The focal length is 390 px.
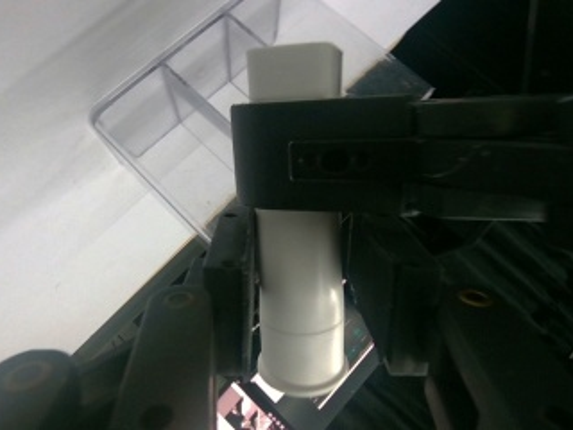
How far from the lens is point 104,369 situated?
0.062 metres

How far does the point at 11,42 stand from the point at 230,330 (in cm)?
11.5

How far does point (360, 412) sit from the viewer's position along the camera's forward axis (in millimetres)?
2612

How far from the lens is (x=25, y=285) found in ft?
0.732

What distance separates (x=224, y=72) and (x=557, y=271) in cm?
360.0

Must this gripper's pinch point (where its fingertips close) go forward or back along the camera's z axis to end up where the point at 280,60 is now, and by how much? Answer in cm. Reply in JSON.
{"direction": "back", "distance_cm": 3.2}

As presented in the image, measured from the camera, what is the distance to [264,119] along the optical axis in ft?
0.217

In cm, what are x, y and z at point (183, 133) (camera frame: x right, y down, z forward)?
(-4.5, -3.5, 16.7)

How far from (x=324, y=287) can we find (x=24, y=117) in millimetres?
129

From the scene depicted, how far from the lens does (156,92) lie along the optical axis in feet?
0.562

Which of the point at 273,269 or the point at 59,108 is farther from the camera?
the point at 59,108

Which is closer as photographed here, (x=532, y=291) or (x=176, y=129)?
(x=176, y=129)

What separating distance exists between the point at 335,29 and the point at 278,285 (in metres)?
0.145

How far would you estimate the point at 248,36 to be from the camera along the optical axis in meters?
0.184

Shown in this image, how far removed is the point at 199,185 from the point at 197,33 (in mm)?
77

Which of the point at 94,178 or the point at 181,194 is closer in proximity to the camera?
the point at 181,194

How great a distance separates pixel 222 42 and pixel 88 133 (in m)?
0.076

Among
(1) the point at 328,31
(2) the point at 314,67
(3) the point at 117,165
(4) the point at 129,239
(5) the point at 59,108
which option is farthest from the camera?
(4) the point at 129,239

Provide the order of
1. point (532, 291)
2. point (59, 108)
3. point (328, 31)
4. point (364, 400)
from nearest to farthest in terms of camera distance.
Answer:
point (59, 108), point (328, 31), point (364, 400), point (532, 291)

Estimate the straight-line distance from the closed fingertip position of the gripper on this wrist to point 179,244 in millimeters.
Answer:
309

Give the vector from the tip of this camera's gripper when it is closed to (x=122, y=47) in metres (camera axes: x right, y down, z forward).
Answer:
(-0.070, -0.074, 0.041)

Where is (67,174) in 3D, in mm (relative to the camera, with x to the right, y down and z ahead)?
(-106, -20, 183)

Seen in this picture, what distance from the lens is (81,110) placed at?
16.1cm

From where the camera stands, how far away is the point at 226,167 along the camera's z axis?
0.164 meters

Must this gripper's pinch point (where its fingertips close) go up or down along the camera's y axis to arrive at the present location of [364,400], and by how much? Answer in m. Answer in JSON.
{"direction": "down", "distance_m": 1.234}

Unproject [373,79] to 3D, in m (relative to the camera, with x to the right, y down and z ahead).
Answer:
(0.040, -0.062, 0.181)

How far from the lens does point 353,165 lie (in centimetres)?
6.1
